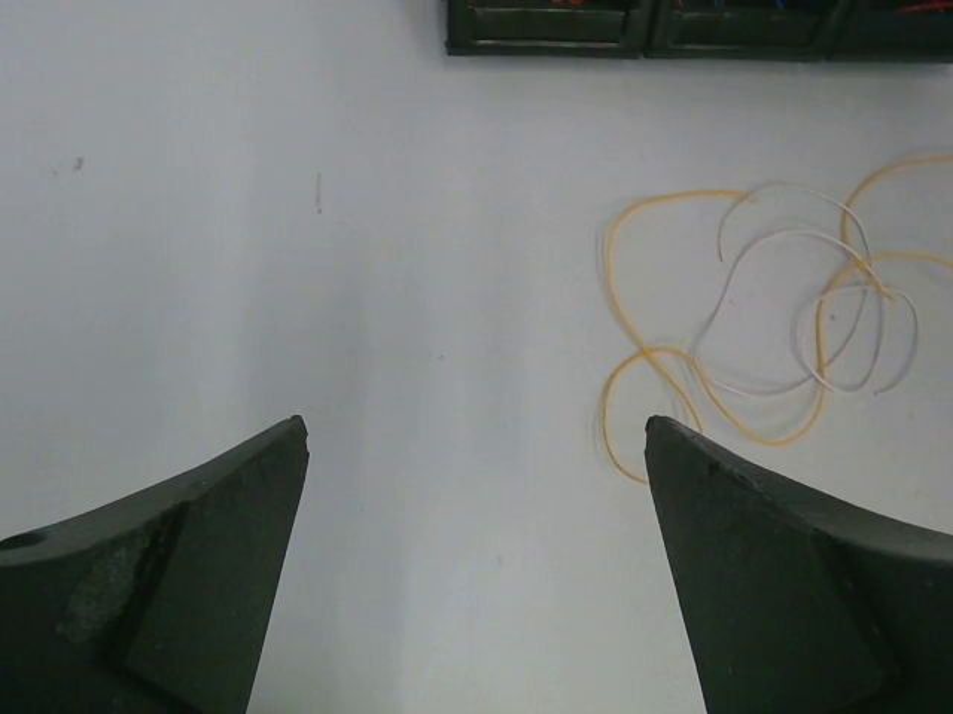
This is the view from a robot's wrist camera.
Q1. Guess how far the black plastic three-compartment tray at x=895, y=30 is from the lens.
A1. 36.1 centimetres

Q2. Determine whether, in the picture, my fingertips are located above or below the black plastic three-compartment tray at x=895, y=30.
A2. Below

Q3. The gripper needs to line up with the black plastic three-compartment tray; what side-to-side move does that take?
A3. Right by 26.2 centimetres

